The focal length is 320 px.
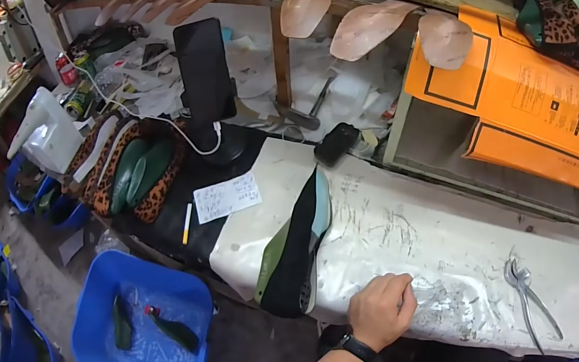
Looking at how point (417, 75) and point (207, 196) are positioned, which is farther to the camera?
point (207, 196)

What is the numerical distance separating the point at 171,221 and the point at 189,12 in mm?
376

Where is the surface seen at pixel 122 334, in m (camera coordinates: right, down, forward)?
(-0.740, 0.626, 1.092)

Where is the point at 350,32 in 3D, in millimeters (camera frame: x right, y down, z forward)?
(73, -193, 377)

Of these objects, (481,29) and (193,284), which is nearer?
(481,29)

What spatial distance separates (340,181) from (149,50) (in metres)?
0.780

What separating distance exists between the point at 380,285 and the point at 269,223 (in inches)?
9.21

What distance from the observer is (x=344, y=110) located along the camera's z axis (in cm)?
65.5

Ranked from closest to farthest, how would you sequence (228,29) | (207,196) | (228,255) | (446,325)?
(446,325) < (228,255) < (207,196) < (228,29)

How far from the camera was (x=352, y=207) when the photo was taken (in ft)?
1.888

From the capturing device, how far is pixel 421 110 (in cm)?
60.7

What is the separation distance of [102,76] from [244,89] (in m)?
0.495

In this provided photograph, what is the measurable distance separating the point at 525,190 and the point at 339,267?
0.432 metres

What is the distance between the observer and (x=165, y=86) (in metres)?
0.814

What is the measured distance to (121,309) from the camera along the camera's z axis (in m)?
1.141

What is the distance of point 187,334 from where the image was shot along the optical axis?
111.6 cm

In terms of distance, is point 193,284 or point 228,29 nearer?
point 228,29

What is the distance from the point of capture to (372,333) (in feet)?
1.354

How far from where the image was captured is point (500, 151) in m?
0.396

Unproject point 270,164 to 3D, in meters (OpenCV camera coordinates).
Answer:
(-0.038, -0.032, 0.646)

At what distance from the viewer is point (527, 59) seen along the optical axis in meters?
0.344

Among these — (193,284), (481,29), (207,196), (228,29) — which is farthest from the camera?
(193,284)

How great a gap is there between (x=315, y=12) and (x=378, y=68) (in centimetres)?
29.2
